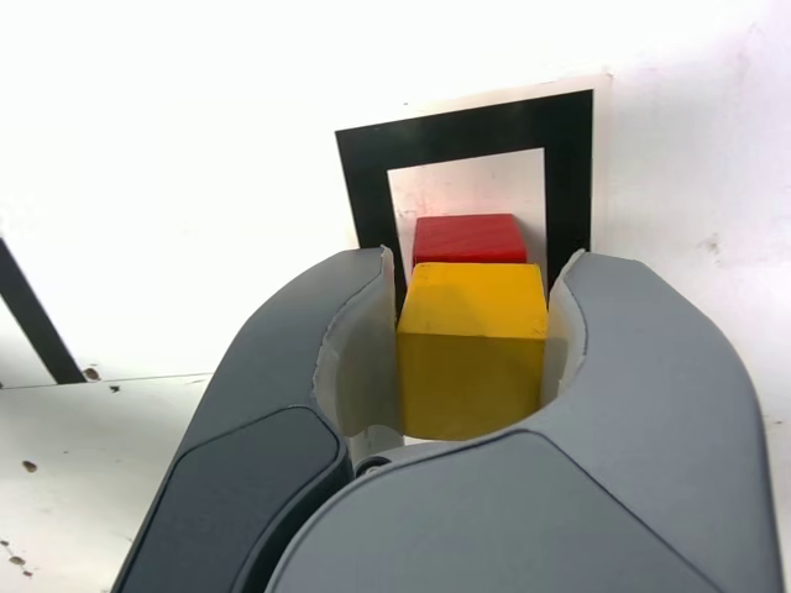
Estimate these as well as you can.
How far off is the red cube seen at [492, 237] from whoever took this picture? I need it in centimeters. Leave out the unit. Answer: 17.3
